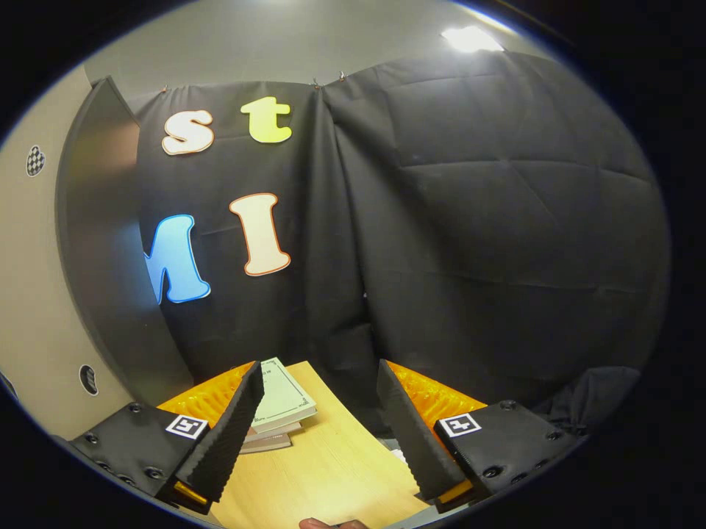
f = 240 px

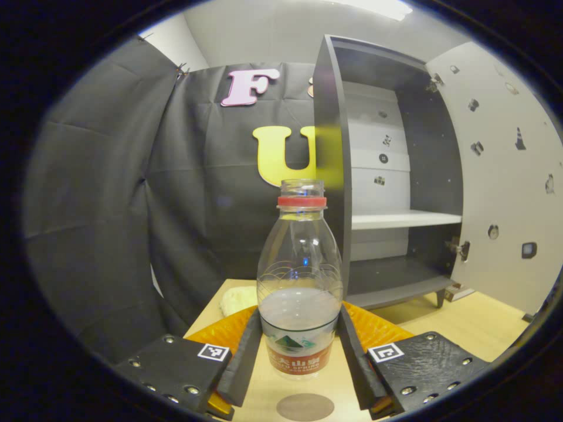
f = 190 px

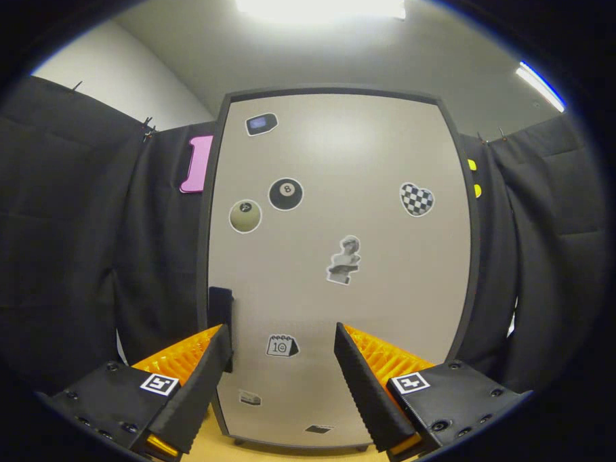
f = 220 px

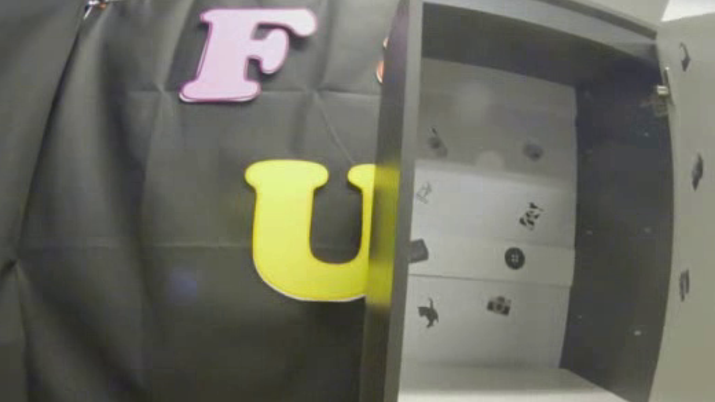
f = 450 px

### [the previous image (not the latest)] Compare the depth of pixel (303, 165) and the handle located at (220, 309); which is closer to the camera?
handle located at (220, 309)

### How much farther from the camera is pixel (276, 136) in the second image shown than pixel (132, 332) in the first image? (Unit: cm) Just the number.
51.7

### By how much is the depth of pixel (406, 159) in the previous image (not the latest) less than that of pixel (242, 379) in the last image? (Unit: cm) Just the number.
54.9

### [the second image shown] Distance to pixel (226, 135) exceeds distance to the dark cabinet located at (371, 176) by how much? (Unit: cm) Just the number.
13.8

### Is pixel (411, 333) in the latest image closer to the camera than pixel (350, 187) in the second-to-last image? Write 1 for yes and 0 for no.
0

